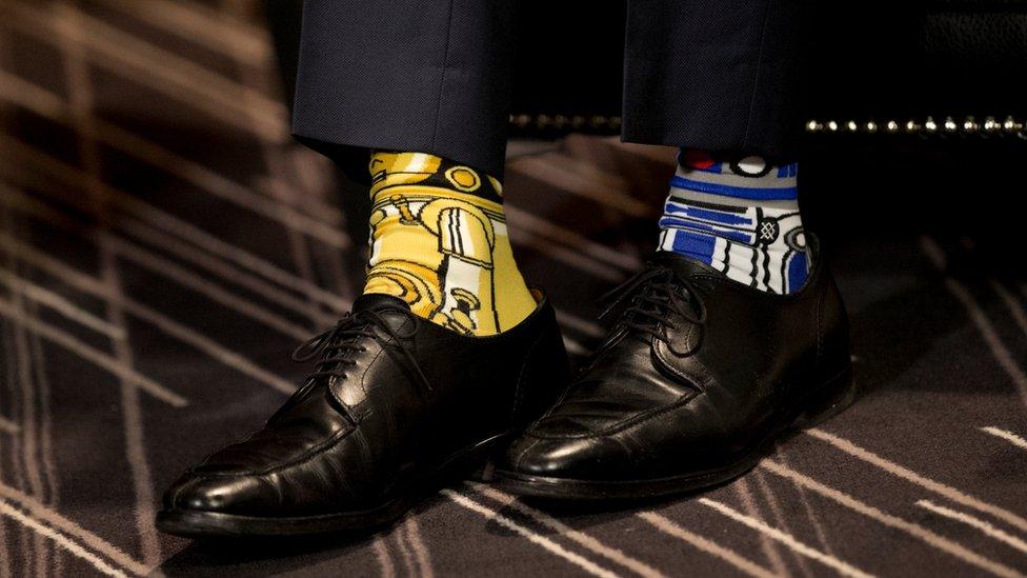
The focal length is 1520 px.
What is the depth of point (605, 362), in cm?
102.3
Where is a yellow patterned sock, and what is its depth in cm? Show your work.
Pixel: (444, 244)
Endpoints: (381, 152), (501, 331)
Span in pixels = sqrt((501 - 381)^2 + (331 - 152)^2) = 216 px
Real span: about 15.0 cm
Distance = focal length * real span / span in pixels = 1520 * 15.0 / 216 = 105.6 cm
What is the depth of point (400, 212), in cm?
105.8
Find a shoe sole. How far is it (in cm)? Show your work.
Pixel: (684, 484)
Endpoints: (501, 487), (854, 399)
Span in pixels = sqrt((854 - 501)^2 + (487 - 399)^2) = 364 px
Real span: about 23.9 cm
Distance = focal length * real span / span in pixels = 1520 * 23.9 / 364 = 99.8 cm
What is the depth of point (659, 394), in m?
0.999
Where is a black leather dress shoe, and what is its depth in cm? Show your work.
Pixel: (375, 424)
Endpoints: (160, 529), (558, 333)
Span in pixels = sqrt((558 - 160)^2 + (529 - 333)^2) = 444 px
Real span: about 28.9 cm
Distance = focal length * real span / span in pixels = 1520 * 28.9 / 444 = 98.9 cm
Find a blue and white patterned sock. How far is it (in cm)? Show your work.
Pixel: (738, 220)
Endpoints: (675, 176), (809, 268)
Span in pixels = sqrt((809 - 675)^2 + (268 - 176)^2) = 163 px
Real span: about 11.7 cm
Distance = focal length * real span / span in pixels = 1520 * 11.7 / 163 = 109.1 cm
